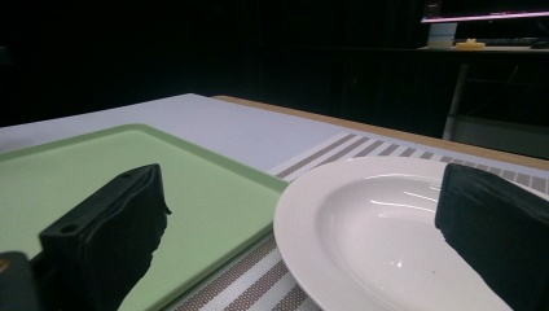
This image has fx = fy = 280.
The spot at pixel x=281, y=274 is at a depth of 196 millimeters.
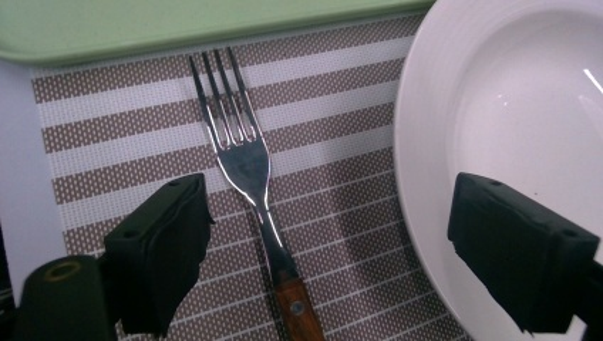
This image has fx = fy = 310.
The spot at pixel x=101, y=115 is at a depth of 136 millimeters.
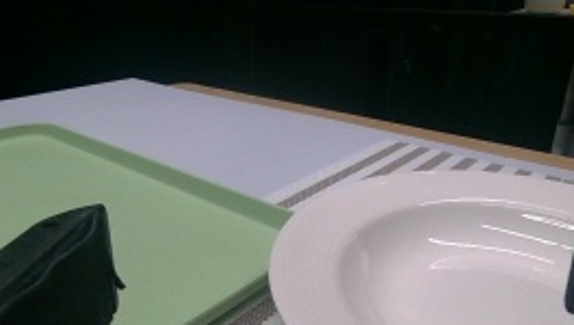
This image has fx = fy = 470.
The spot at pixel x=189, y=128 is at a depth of 521 millimeters.
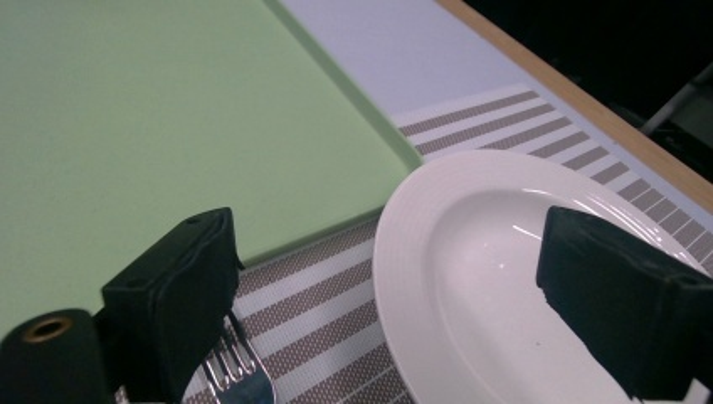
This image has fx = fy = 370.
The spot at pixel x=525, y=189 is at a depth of 244 millimeters.
